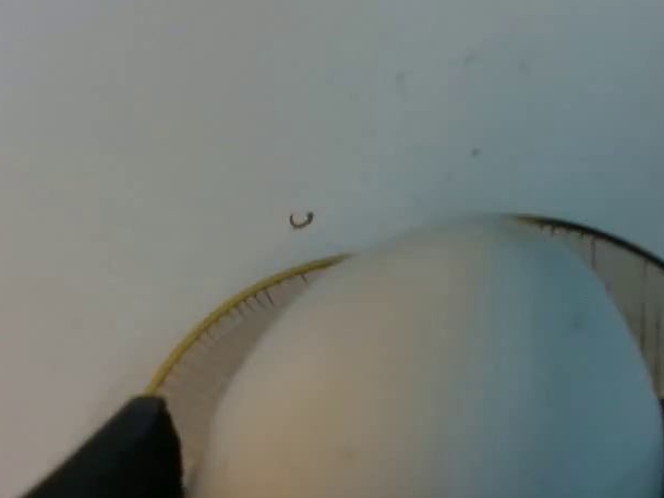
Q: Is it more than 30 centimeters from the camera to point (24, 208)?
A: yep
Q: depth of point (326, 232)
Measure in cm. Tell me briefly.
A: Maybe 42.7 centimeters.
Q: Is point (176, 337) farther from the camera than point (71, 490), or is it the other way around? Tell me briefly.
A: My answer is point (176, 337).
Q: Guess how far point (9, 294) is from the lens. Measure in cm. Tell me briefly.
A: Maybe 43.6 centimeters.
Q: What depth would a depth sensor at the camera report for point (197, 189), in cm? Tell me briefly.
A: 45.5 centimeters from the camera.
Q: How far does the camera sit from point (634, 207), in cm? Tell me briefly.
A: 40.6 centimeters, roughly.
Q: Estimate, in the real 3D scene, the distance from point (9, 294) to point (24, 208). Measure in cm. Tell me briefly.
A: Looks like 4.8 centimeters.
